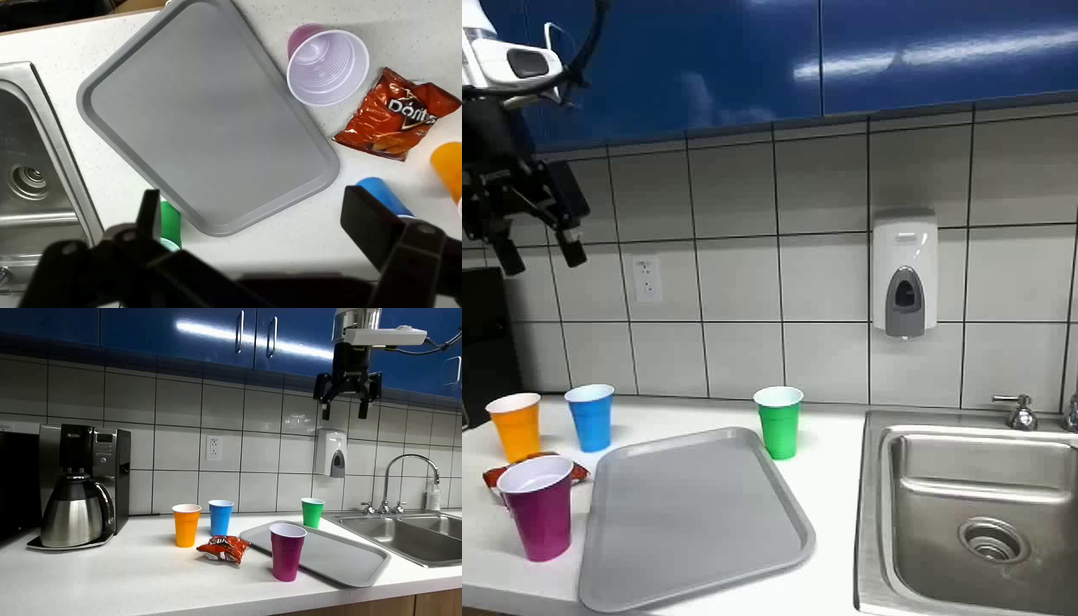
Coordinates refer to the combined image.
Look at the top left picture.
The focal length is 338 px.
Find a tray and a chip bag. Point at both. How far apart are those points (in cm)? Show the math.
Tray: at (208, 116), depth: about 57.0 cm
Chip bag: at (400, 116), depth: about 49.6 cm
Difference across the image: about 27.7 cm
Depth difference = 57.0 - 49.6 = 7.4 cm
Straight-line distance = sqrt(difference across the image^2 + depth difference^2) = sqrt(27.7^2 + 7.4^2) = 28.7 cm
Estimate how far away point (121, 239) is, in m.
0.111
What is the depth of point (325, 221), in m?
0.684
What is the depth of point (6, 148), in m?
0.789
